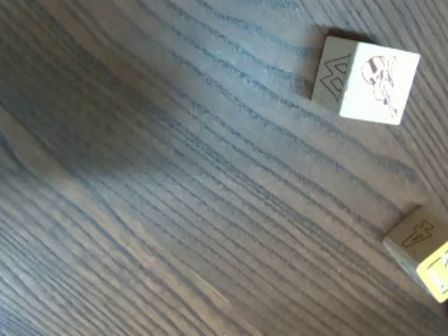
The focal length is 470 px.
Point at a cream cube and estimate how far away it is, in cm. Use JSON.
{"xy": [364, 81], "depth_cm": 19.0}
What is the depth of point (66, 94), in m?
0.193
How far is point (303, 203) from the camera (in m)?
0.236
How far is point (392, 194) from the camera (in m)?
0.247
